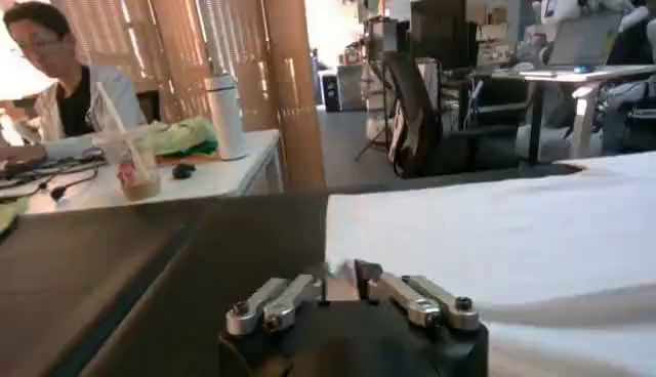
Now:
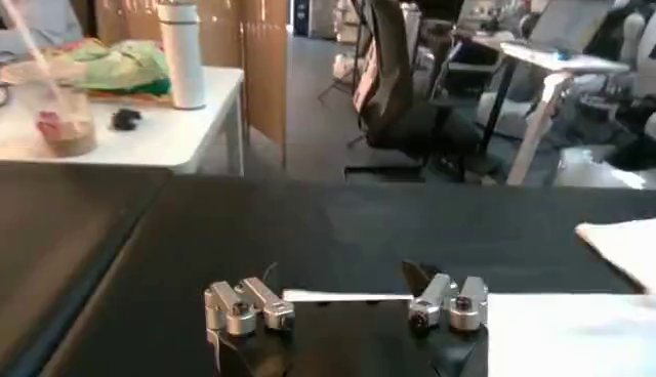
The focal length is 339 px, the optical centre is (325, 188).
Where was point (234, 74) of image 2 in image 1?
[270, 132]
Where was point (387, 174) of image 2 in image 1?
hidden
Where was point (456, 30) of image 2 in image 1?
[476, 73]
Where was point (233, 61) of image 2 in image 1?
hidden
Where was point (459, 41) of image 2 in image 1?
[480, 80]
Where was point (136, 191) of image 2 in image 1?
[192, 213]
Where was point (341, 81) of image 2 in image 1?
[375, 141]
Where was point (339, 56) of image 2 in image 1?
[370, 120]
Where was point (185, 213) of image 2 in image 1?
[231, 221]
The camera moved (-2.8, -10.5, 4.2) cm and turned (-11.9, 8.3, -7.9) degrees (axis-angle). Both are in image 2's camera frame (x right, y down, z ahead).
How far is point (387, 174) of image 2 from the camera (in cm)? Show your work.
Match in image 1: hidden, so can't triangulate
Estimated depth: about 213.8 cm
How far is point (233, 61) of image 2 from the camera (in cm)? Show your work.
Match in image 1: hidden, so can't triangulate
Estimated depth: about 211.8 cm
